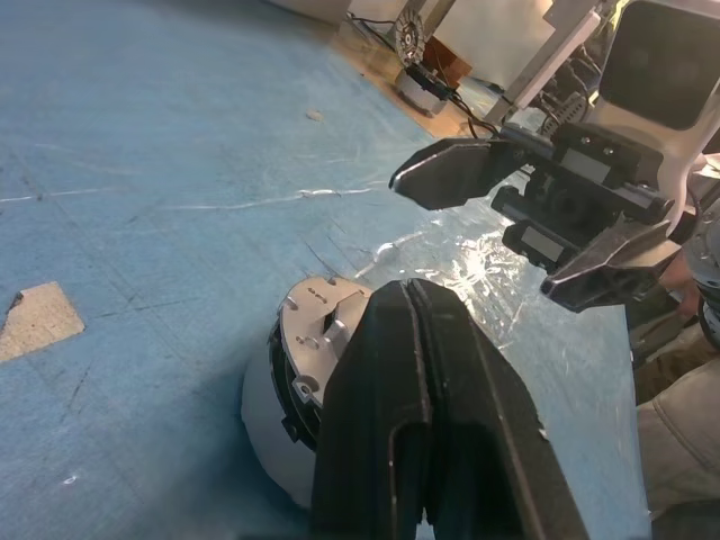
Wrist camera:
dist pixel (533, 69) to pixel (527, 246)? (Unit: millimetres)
766
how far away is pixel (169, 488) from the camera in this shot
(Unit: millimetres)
135
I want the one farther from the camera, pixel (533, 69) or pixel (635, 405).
pixel (533, 69)
